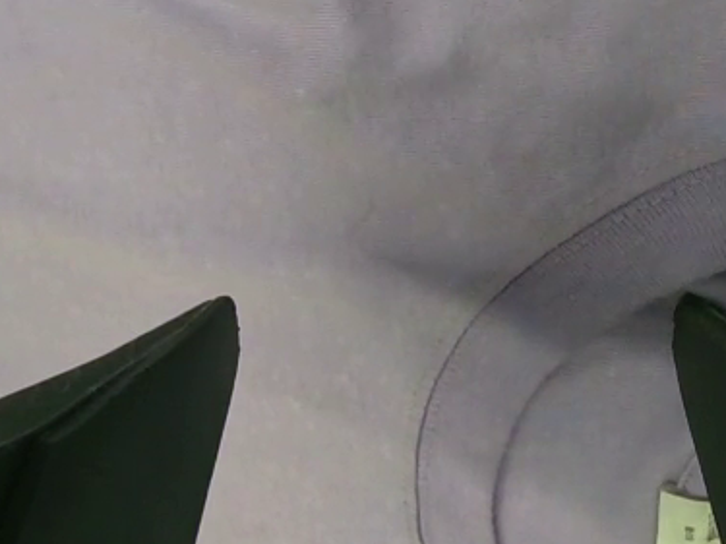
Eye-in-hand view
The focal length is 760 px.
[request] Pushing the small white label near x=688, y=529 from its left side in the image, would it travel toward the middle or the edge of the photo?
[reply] the edge
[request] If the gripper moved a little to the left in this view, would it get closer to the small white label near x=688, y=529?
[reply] no
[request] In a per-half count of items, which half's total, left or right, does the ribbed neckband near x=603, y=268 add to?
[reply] right
